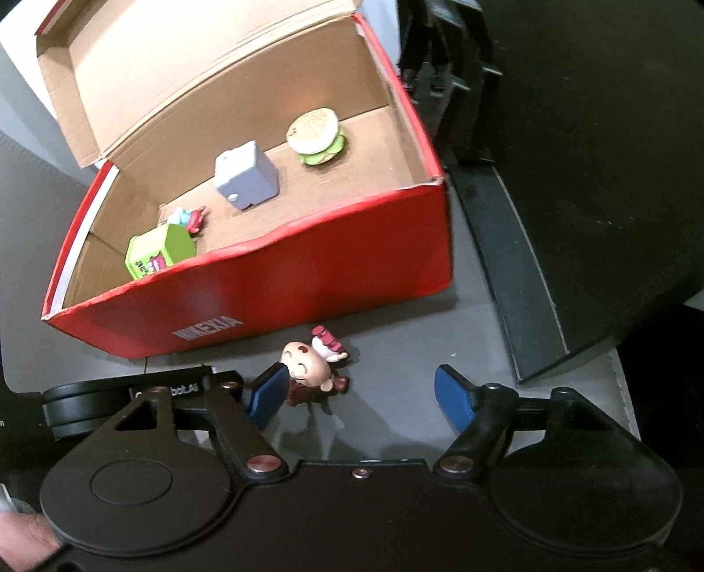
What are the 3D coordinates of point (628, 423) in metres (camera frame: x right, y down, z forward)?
(0.157, 0.080, 0.136)

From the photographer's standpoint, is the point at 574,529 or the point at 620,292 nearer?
the point at 574,529

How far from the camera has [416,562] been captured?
0.03m

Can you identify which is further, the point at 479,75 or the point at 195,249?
the point at 195,249

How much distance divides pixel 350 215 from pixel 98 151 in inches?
14.14

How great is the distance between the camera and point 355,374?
0.647ft

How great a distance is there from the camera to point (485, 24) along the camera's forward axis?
0.419 ft

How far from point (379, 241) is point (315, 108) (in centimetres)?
21.8

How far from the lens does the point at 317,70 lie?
0.25 m

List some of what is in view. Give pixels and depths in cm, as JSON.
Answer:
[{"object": "doll", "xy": [310, 372], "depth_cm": 17.6}, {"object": "small red-and-blue toy", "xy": [189, 218], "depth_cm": 30.1}]

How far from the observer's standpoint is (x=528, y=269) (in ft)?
0.61

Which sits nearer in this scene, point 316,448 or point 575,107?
point 575,107

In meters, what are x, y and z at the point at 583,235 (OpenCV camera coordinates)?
(0.109, -0.026, 0.136)

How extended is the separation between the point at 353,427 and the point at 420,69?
290 mm

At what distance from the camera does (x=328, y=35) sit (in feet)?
0.71

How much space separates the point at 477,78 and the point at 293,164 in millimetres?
197

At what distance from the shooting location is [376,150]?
10.72 inches

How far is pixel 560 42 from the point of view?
10.4 centimetres
